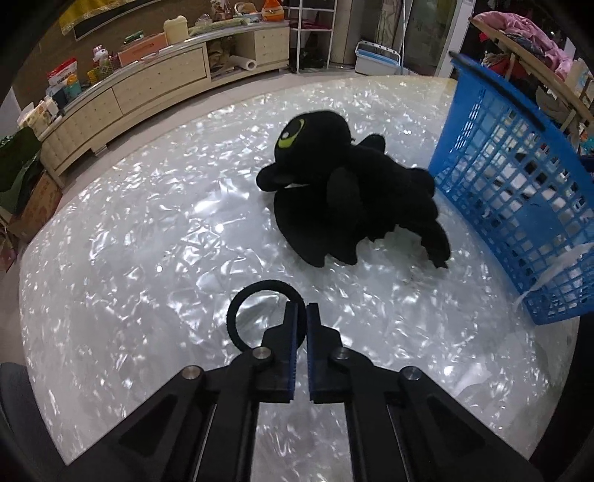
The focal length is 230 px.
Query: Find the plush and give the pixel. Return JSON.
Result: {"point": [334, 185]}
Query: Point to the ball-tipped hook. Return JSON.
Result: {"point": null}
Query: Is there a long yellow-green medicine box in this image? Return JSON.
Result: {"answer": false}
